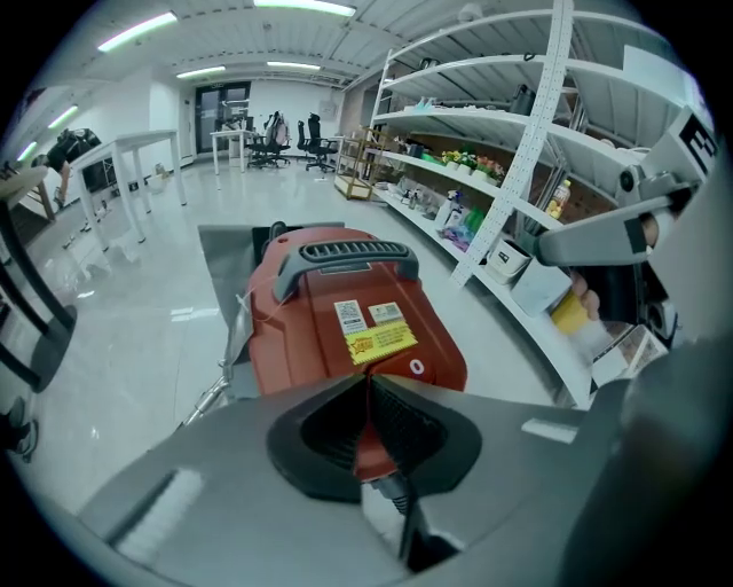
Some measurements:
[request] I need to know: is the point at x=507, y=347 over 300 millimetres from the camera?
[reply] yes
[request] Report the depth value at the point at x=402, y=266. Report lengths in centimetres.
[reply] 17.7 centimetres
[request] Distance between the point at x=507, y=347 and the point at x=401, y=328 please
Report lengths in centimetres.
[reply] 93.8 centimetres
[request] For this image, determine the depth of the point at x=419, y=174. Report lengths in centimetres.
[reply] 185.9 centimetres
